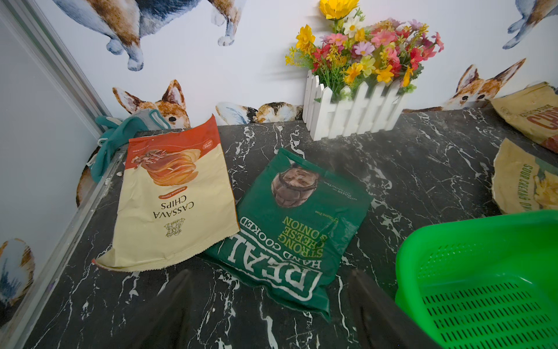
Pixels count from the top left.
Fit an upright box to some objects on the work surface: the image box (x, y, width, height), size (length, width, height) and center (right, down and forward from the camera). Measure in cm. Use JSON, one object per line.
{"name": "green chip bag", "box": [205, 149, 165, 171], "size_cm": [22.7, 17.6, 7.2], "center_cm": [3.0, 5.2, 29.7]}
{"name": "beige snack bag", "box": [93, 117, 146, 154], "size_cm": [27.8, 18.1, 3.7], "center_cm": [-18.6, 1.1, 35.0]}

